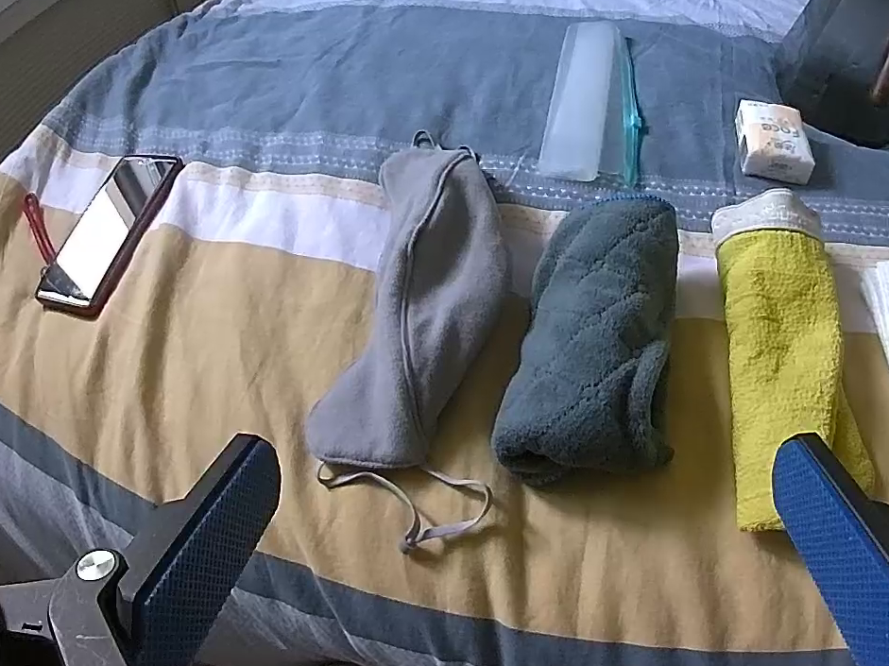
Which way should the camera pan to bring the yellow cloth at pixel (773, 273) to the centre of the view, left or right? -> right
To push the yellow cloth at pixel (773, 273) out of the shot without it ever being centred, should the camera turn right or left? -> left
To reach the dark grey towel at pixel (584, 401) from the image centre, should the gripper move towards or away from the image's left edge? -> away from
